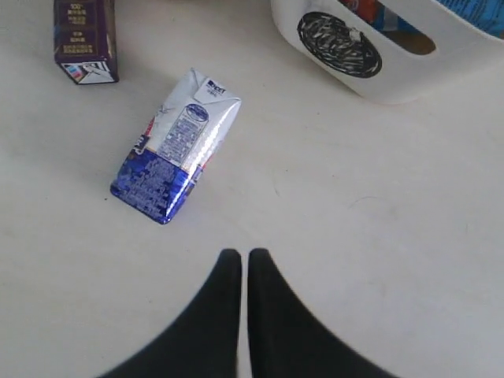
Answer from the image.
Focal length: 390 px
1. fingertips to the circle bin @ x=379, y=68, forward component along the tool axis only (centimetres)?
17.9 cm more.
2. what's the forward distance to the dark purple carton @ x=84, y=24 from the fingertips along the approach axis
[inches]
About 7.0 in.
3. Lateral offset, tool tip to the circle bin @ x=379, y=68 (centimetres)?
9.3 cm to the right, approximately.
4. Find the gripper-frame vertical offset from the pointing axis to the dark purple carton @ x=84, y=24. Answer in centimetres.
Go 7.4 cm up.
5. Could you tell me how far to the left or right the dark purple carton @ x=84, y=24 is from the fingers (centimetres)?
Just about 10.8 cm to the left.
